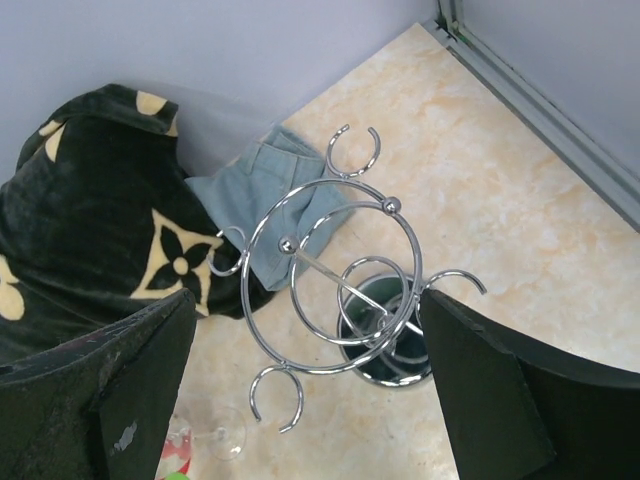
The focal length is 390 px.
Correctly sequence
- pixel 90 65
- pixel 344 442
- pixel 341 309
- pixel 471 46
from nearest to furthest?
pixel 341 309 → pixel 344 442 → pixel 90 65 → pixel 471 46

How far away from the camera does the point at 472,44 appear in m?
0.628

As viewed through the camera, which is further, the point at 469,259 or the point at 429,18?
the point at 429,18

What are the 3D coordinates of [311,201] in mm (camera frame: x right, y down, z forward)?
(-12, -60, 566)

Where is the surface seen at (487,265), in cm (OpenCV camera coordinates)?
(20.6, 2.7, 48.0)

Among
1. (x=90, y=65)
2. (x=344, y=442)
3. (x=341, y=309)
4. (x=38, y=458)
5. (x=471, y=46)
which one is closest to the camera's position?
(x=38, y=458)

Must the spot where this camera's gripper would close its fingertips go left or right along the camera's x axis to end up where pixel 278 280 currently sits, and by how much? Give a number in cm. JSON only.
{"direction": "left", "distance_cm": 5.5}

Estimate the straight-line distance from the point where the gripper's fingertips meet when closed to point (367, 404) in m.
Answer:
0.387

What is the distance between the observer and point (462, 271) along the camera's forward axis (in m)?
0.485

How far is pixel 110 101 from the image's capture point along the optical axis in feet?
1.694

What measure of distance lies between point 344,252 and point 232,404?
0.271 meters

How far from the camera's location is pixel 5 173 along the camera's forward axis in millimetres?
587

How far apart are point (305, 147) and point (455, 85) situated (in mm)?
244

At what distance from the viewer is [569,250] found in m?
0.447

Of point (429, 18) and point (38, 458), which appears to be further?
point (429, 18)

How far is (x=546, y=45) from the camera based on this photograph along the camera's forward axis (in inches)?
19.14

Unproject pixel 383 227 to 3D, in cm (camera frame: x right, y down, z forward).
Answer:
(9.0, -2.2, 55.4)

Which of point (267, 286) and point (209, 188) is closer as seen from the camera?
point (267, 286)

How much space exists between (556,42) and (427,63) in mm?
192

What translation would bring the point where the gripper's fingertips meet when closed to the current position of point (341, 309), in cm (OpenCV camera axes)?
(2.7, 5.3, 28.3)

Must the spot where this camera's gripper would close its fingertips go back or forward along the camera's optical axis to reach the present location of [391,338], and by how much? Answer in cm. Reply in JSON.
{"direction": "forward", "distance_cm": 11.5}

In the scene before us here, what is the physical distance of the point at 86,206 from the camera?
49.6 centimetres

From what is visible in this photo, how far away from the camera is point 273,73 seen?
0.629m

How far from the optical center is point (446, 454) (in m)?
0.433

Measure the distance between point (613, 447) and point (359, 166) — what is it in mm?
565

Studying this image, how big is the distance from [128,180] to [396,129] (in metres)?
0.390

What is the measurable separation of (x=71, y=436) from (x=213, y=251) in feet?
1.658
